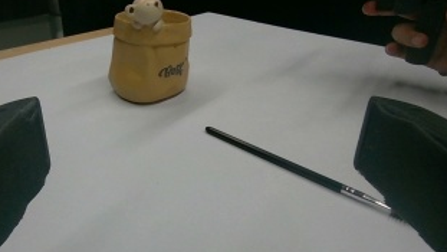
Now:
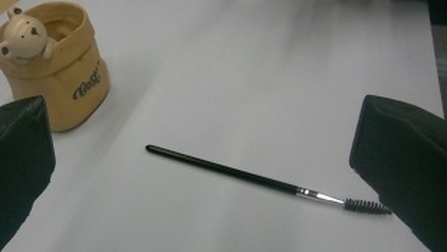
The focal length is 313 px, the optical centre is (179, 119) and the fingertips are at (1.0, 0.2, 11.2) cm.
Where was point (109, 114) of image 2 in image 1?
[179, 104]
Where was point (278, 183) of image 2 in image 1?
[324, 178]
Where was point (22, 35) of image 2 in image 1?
[147, 3]
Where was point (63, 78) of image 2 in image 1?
[159, 53]
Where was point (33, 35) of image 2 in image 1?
[155, 6]
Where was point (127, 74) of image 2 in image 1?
[201, 86]
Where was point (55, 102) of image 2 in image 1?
[144, 71]
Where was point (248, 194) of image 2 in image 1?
[292, 180]
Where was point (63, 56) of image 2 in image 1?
[166, 36]
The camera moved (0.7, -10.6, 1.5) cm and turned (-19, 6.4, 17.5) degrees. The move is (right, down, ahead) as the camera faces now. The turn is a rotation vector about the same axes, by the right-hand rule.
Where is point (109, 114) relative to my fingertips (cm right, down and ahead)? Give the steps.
Match in image 1: (179, 104)
Lens distortion: small
Corrected for the turn = (179, 104) rotated by (19, -6.4, -17.5) degrees = (121, 2)
Shift in y = 2 − 114 = -112 px
Pixels from centre = 2 − 119 = -117 px
Depth = (focal length × move down − pixels from centre × move ahead) / shift = (313 × (-10.6) − (-117) × 1.5) / (-112) = (-3317.8 − (-175.5)) / (-112) = -3142.3 / (-112) = 28.1 cm
Right of the camera = (x − centre x) × depth / focal length = (109 − 179) × 28.1 / 313 = -6.3 cm
Down from the camera = (y − centre y) × depth / focal length = (114 − 119) × 28.1 / 313 = -0.4 cm
From the fingertips = (right, down, depth) − fingertips = (-6.3, -0.4, 28.1) − (1.0, 0.2, 11.2) = (-7.3, -0.6, 16.9) cm
Between the fingers? no
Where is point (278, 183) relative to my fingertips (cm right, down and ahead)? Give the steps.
Match in image 1: (324, 178)
Lens distortion: small
Corrected for the turn = (324, 178) rotated by (19, -6.4, -17.5) degrees = (280, 34)
Shift in y = 34 − 183 = -149 px
Pixels from centre = 34 − 119 = -85 px
Depth = (focal length × move down − pixels from centre × move ahead) / shift = (313 × (-10.6) − (-85) × 1.5) / (-149) = (-3317.8 − (-127.5)) / (-149) = -3190.3 / (-149) = 21.4 cm
Right of the camera = (x − centre x) × depth / focal length = (278 − 179) × 21.4 / 313 = 6.8 cm
Down from the camera = (y − centre y) × depth / focal length = (183 − 119) × 21.4 / 313 = 4.4 cm
From the fingertips = (right, down, depth) − fingertips = (6.8, 4.4, 21.4) − (1.0, 0.2, 11.2) = (5.8, 4.2, 10.2) cm
Between the fingers? no
